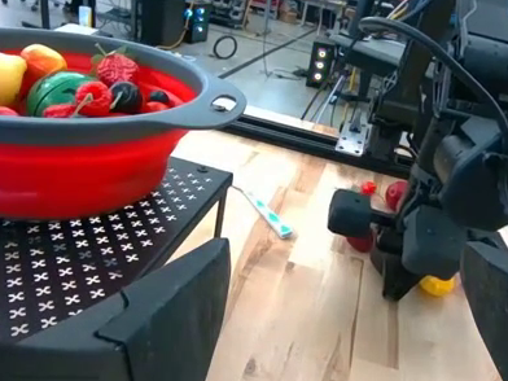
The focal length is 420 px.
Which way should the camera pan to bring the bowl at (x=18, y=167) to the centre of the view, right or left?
left

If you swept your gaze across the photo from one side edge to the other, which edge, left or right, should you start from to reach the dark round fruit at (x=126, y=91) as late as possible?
right

